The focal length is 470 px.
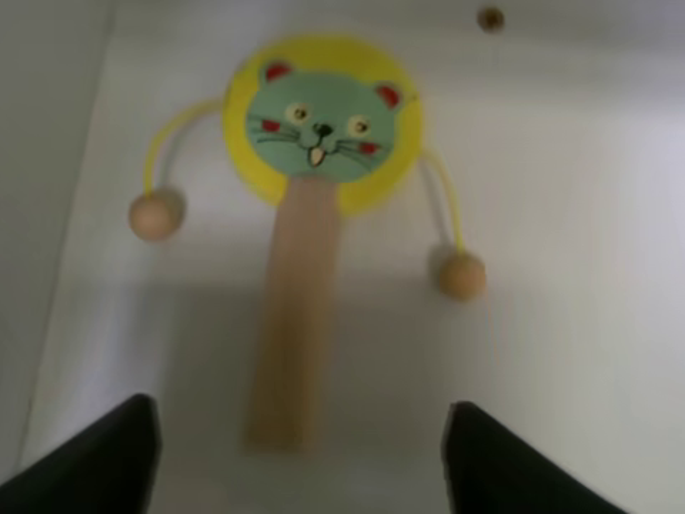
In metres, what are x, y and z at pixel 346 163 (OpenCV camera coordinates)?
(0.001, -0.024, 0.121)

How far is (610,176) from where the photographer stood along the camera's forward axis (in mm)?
135

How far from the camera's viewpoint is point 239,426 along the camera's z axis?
108mm

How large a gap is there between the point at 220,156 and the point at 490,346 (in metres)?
0.084

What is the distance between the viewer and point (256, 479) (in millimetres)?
105

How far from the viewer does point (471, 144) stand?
0.432ft

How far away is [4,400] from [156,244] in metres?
0.047

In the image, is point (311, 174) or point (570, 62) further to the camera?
point (570, 62)

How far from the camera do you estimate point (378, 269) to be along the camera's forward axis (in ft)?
0.395

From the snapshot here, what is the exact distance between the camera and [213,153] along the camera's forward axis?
121 millimetres

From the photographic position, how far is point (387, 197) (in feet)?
0.410

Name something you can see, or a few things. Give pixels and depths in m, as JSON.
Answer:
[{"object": "rattle drum", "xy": [310, 186], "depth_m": 0.119}, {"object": "wooden handle", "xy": [291, 329], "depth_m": 0.111}, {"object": "bead", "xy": [156, 216], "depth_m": 0.112}]

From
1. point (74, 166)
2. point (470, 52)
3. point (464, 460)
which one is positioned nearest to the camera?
point (464, 460)

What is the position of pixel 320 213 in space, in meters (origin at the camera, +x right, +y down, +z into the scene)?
(-0.006, -0.011, 0.118)

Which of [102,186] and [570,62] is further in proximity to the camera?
[570,62]

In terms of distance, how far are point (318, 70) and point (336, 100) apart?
0.010 meters

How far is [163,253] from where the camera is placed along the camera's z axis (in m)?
0.114

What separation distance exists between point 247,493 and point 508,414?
65 millimetres
